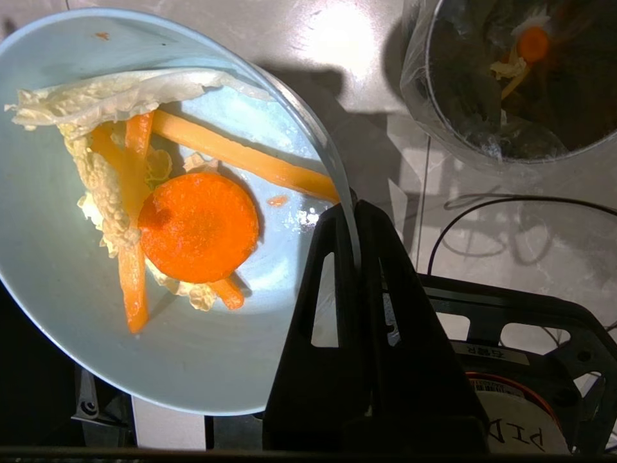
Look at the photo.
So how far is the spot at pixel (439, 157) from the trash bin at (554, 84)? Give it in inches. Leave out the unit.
10.2

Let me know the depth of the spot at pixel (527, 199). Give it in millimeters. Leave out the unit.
702

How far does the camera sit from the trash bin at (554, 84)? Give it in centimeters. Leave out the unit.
45.4

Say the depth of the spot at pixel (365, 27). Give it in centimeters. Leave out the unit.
64.5

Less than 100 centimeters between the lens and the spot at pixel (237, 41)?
yes

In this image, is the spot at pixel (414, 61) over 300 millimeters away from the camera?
yes

